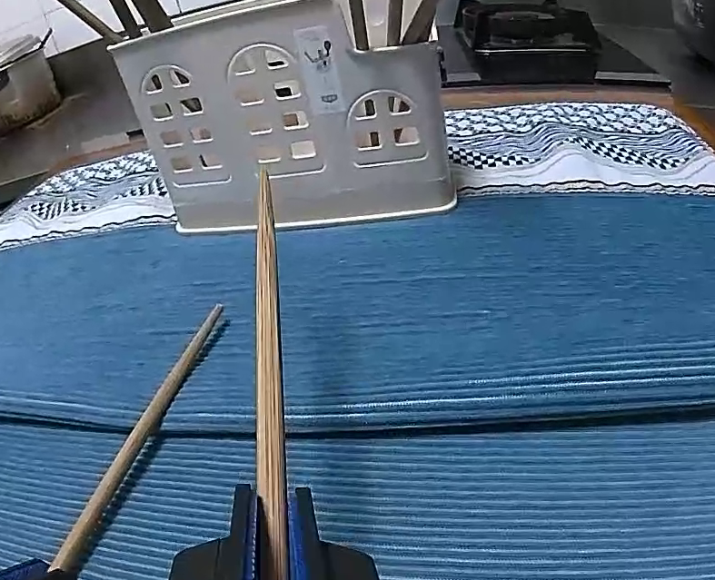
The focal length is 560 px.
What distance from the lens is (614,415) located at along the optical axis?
0.208m

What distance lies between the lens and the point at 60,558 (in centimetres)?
17.6

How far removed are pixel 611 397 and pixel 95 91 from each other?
124.1cm

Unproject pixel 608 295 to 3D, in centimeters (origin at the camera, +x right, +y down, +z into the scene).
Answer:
(12.5, -0.1, 25.8)

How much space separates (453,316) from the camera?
262 millimetres

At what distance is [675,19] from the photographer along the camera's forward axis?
29.49 inches

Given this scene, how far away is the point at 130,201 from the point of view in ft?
1.479

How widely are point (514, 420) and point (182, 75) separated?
0.856 feet

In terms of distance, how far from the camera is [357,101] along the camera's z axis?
12.11 inches

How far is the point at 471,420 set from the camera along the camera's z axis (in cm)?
21.6

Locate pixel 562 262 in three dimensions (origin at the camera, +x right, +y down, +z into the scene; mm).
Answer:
(110, -17, 286)

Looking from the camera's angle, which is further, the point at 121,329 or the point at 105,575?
the point at 121,329

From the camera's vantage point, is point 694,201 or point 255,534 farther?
point 694,201

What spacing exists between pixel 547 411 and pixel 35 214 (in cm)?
49.1

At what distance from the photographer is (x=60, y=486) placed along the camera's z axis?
21.7cm

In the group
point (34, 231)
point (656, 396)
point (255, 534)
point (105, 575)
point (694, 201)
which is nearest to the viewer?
point (255, 534)

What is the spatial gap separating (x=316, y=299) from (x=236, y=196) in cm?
10.6

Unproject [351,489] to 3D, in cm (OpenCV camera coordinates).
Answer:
(-0.1, 7.5, 20.2)

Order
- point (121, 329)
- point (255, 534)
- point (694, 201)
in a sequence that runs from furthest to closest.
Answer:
1. point (694, 201)
2. point (121, 329)
3. point (255, 534)

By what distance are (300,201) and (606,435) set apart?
22.8 cm

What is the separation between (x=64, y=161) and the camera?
682 mm

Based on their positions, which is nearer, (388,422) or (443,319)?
(388,422)

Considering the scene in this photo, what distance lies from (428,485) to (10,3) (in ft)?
4.579
